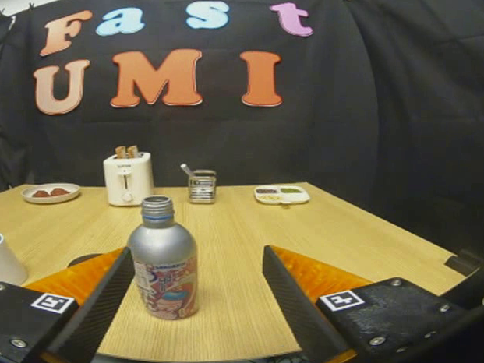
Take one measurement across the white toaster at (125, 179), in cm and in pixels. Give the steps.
Actual span ≈ 11.9 cm
Opposite edges: (104, 182), (152, 177)
Span in pixels = √((152 - 104)² + (182 - 177)²) = 48 px
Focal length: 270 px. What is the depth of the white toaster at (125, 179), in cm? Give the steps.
Distance from the camera = focal length · actual span / span in pixels = 270 · 11.9 / 48 = 66.9 cm
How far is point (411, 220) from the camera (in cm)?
65.5
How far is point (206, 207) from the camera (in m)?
0.618
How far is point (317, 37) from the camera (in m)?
0.817
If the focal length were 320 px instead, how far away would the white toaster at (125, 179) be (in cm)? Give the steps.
Distance from the camera = focal length · actual span / span in pixels = 320 · 11.9 / 48 = 79.3 cm
